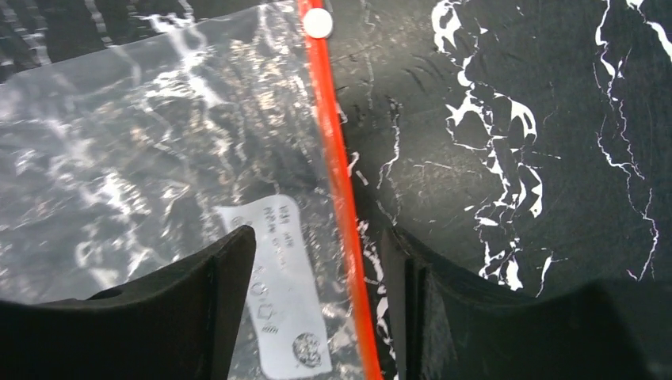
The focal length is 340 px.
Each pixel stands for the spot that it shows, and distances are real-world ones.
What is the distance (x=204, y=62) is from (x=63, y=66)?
90 mm

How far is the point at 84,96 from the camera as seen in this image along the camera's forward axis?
0.217 meters

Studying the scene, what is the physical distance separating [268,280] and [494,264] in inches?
6.29

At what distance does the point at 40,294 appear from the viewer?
257mm

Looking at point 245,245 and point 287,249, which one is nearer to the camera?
point 245,245

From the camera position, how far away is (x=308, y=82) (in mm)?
210

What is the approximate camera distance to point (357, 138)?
218 millimetres

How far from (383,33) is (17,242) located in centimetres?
29.2

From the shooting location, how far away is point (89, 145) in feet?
0.738

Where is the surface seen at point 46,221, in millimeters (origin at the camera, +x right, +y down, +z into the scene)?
(-206, 20, 241)

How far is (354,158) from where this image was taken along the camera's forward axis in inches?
8.73

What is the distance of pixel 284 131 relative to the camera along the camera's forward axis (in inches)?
8.60

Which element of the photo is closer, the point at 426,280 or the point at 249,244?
the point at 426,280

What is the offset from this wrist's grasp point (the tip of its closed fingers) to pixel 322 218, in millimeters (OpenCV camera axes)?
(-1, -1, 84)

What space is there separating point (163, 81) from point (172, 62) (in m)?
0.014

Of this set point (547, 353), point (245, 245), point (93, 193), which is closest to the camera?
point (547, 353)

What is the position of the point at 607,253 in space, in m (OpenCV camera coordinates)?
(0.185, 0.041, 0.233)

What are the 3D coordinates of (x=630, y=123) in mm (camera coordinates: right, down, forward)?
(182, -43, 210)

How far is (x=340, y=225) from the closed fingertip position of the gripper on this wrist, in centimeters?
8.5

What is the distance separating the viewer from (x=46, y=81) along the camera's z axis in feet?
0.706

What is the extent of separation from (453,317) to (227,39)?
0.199 meters

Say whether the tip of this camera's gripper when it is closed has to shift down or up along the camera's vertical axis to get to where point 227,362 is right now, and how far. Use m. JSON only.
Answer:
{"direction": "down", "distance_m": 0.039}

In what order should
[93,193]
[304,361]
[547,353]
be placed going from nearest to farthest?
[547,353]
[93,193]
[304,361]

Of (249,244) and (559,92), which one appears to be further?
(559,92)

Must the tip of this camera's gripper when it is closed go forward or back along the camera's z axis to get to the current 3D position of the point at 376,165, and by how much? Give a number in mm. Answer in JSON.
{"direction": "forward", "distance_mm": 73}

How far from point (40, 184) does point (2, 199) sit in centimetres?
3.1

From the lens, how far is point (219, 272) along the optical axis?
0.347 feet
